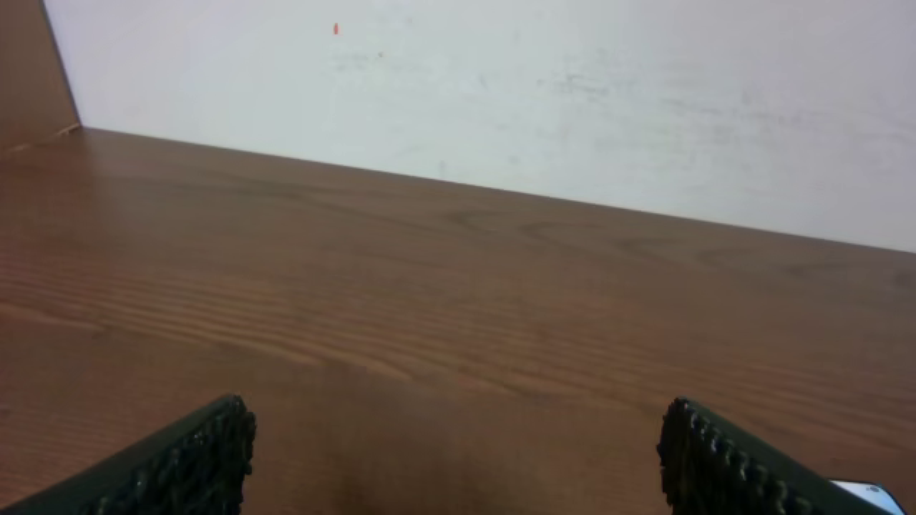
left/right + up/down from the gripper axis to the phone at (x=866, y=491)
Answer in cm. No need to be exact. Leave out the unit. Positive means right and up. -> 25, -18
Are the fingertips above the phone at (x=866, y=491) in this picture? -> yes
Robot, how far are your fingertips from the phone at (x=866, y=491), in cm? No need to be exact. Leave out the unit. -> 33
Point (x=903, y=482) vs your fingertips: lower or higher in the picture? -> lower
